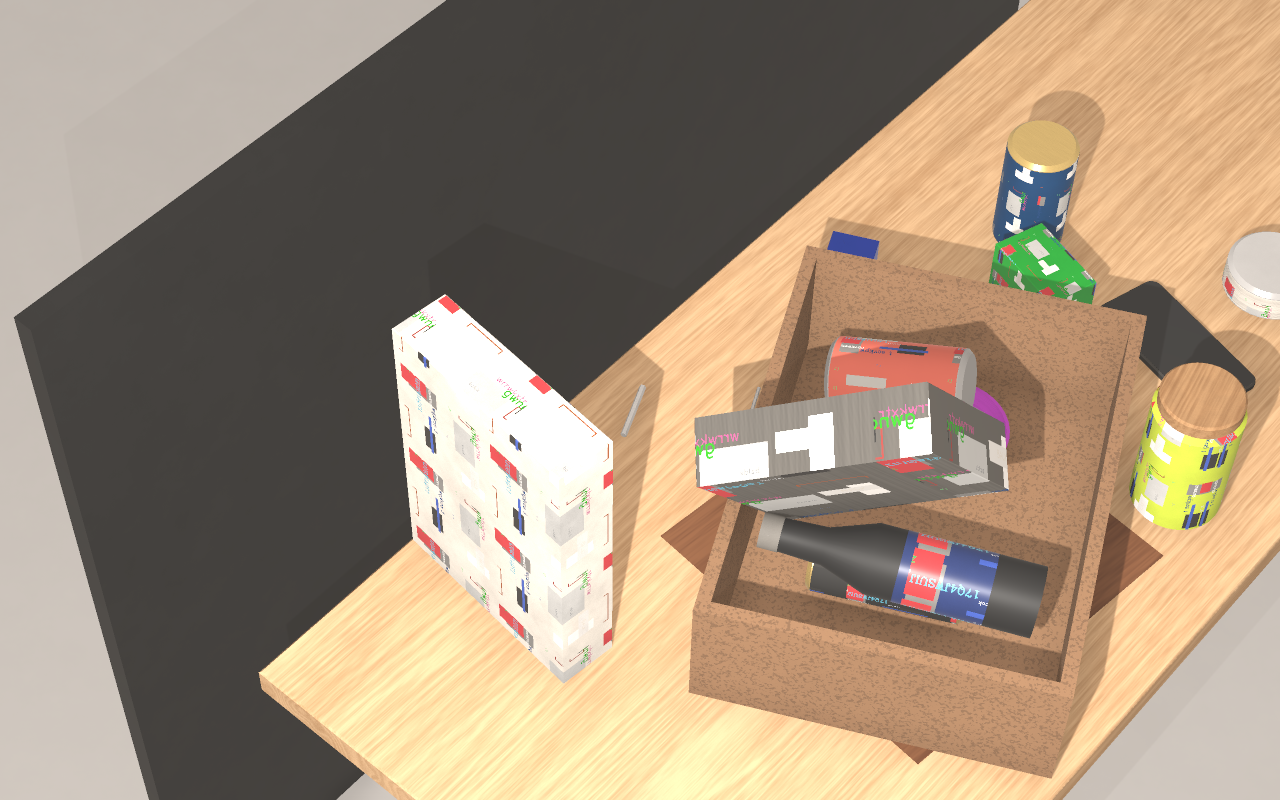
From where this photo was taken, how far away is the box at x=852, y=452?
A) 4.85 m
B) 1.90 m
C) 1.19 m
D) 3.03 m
B
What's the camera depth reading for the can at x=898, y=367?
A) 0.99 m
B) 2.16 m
B
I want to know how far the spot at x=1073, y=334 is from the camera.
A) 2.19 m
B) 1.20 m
A
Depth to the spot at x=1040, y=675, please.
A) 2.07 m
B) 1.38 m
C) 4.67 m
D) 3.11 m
A
